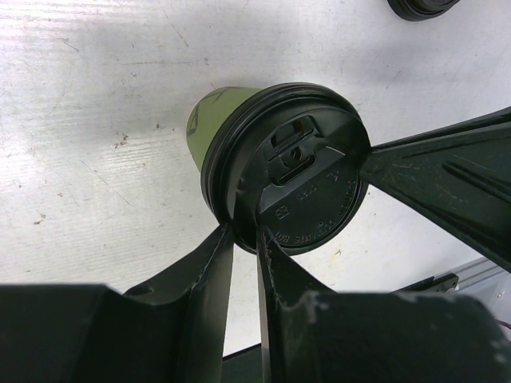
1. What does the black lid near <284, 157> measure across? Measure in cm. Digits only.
7.9
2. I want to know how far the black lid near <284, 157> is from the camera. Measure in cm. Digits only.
13.9
